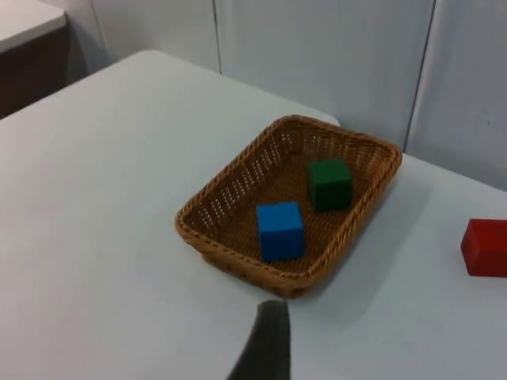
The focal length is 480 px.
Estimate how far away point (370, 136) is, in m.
0.68
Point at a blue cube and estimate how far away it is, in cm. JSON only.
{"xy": [279, 221], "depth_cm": 56.7}
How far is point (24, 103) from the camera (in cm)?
128.2
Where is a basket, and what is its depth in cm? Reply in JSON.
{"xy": [217, 222], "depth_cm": 63.1}
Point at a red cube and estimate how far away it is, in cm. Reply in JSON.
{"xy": [485, 239], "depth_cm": 55.2}
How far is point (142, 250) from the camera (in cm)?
62.7
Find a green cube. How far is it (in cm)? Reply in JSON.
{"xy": [329, 178], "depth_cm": 62.4}
